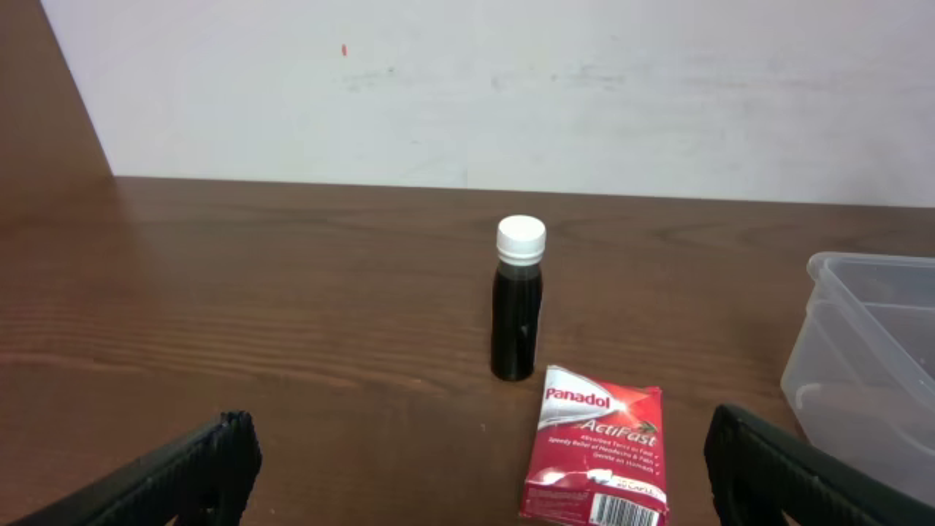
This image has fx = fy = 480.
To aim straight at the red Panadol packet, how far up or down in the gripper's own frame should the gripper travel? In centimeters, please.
In the gripper frame, the vertical correction needed to align with the red Panadol packet is 12.4 cm down.
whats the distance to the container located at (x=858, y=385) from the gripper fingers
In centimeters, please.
The Euclidean distance from the gripper fingertips to the container located at (x=858, y=385) is 26.0 cm.
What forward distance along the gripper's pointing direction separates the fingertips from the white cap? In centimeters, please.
The approach depth from the fingertips to the white cap is about 19.6 cm.
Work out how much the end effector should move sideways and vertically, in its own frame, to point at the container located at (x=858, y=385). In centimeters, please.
The alignment correction needed for the container located at (x=858, y=385) in the end effector's frame is 20.6 cm right and 9.5 cm down.
